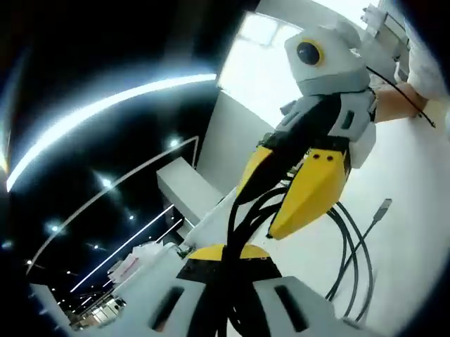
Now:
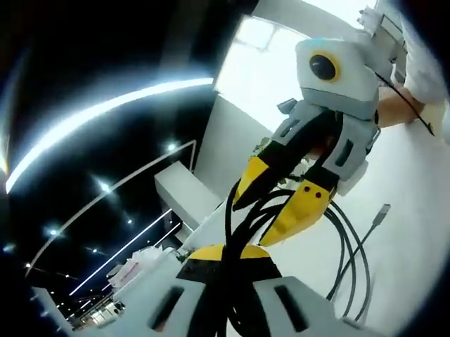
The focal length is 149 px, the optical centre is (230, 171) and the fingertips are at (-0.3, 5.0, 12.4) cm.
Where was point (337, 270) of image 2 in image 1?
[339, 268]
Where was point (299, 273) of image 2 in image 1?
[299, 273]
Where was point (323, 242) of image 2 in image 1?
[323, 240]
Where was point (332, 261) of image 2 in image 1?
[333, 259]
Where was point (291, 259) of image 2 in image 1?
[291, 259]
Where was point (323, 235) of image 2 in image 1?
[324, 232]
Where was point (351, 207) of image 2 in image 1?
[353, 203]
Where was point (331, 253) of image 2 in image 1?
[332, 250]
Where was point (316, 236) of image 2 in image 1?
[317, 235]
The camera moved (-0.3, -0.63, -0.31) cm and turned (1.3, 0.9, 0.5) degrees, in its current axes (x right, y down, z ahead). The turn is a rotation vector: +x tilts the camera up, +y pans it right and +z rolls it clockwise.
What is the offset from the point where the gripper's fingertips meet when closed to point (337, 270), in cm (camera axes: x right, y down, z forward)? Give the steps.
Match in image 1: (339, 268)
Lens distortion: too large to triangulate
Depth ≈ 14.1 cm
Right of the camera ≈ 16.3 cm
Down from the camera ≈ 15.2 cm
Offset = (right, down, depth) - fingertips = (16.3, 15.2, 14.1) - (-0.3, 5.0, 12.4) = (16.6, 10.2, 1.7) cm
Between the fingers? no
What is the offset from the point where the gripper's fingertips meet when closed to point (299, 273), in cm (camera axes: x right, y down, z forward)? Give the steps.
Match in image 1: (299, 273)
Lens distortion: too large to triangulate
Depth ≈ 21.5 cm
Right of the camera ≈ 13.7 cm
Down from the camera ≈ 20.1 cm
Offset = (right, down, depth) - fingertips = (13.7, 20.1, 21.5) - (-0.3, 5.0, 12.4) = (14.0, 15.1, 9.1) cm
Between the fingers? no
